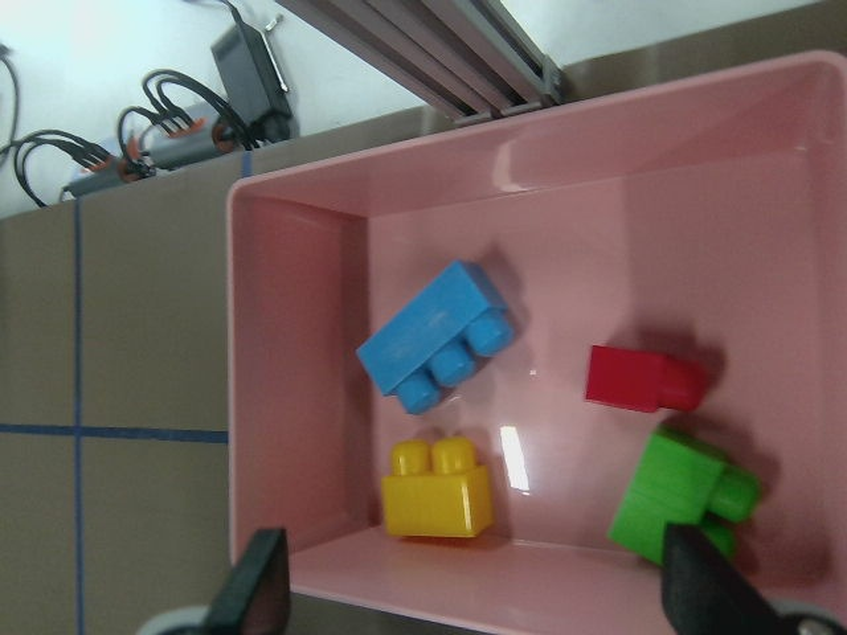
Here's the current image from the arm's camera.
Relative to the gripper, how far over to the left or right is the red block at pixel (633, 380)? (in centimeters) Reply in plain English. Approximately 10.0 centimetres to the right.
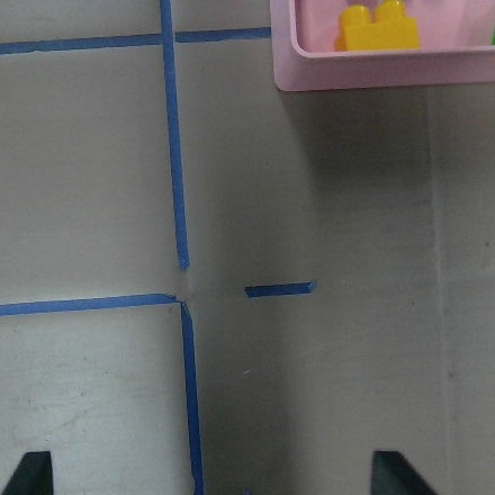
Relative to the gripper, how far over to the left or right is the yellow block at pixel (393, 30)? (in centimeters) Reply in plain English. Approximately 17.8 centimetres to the right.
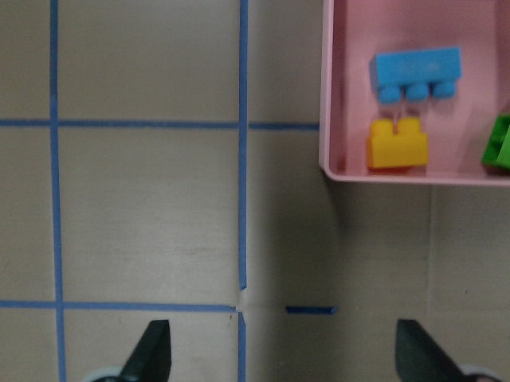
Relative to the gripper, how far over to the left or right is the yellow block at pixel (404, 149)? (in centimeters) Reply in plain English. Approximately 15.8 centimetres to the right.
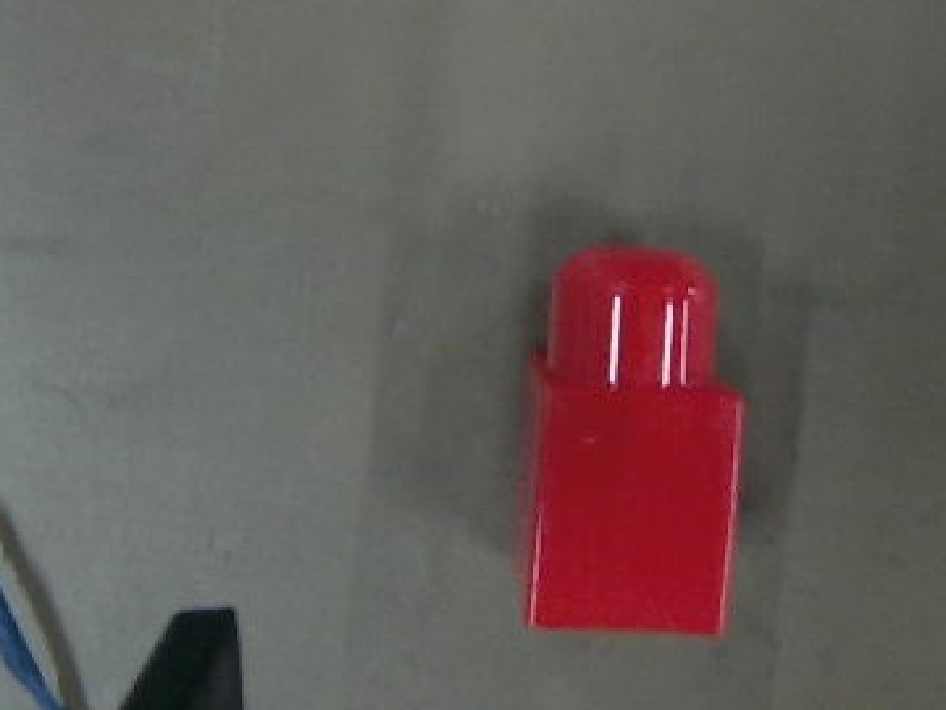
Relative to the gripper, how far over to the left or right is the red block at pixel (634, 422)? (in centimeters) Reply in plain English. Approximately 0.5 centimetres to the right.
